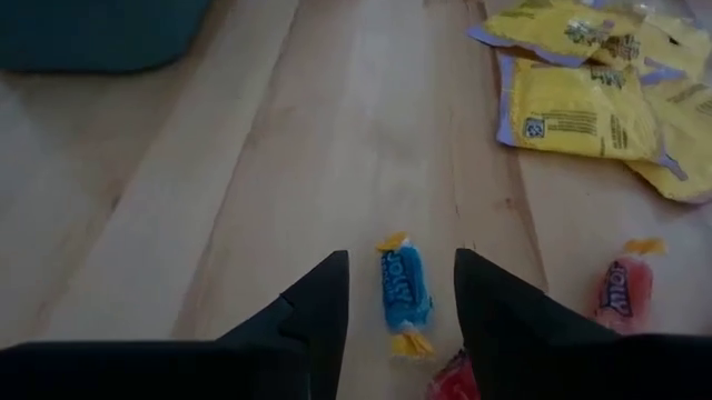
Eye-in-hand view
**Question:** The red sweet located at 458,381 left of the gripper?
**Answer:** No.

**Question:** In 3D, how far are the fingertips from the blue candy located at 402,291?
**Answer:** That's about 23 mm.

